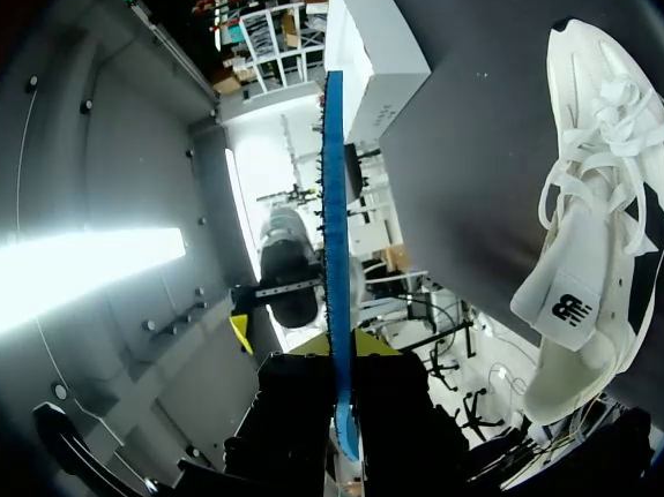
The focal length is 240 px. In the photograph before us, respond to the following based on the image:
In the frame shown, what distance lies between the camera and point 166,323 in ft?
8.521

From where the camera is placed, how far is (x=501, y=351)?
4.386 feet

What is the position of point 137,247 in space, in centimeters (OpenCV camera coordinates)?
(-156.5, 0.1, 151.2)

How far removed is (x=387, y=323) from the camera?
211.5cm

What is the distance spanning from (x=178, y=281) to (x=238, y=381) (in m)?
2.212

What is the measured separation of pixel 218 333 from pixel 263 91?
468.5cm

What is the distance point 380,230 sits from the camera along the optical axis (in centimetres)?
392.4

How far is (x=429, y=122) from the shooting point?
367mm

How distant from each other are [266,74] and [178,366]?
4884mm

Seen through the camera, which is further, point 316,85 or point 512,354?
point 316,85

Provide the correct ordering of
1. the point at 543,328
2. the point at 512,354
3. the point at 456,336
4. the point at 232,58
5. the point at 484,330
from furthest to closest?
the point at 232,58, the point at 456,336, the point at 484,330, the point at 512,354, the point at 543,328

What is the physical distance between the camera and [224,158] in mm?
4360

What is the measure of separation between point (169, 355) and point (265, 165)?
12.258 ft

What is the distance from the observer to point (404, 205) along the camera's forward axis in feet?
2.084

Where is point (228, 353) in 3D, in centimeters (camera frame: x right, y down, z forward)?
(-194.8, 195.0, 396.3)

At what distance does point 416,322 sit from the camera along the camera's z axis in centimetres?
237.1

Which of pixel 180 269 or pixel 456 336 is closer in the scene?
pixel 456 336

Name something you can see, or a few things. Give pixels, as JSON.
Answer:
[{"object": "shoe", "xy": [603, 203]}, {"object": "insole", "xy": [337, 190]}]
